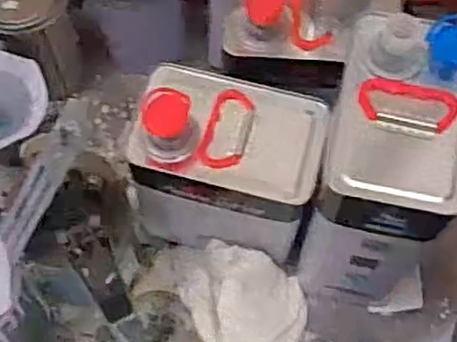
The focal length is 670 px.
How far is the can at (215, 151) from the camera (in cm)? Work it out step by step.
Edge pixels: (128, 140), (316, 187)
Physical span ≈ 18.7 cm
Span in pixels = √((316 - 128)² + (187 - 140)²) = 194 px
Depth = focal length · physical span / span in pixels = 670 · 18.7 / 194 = 64.6 cm
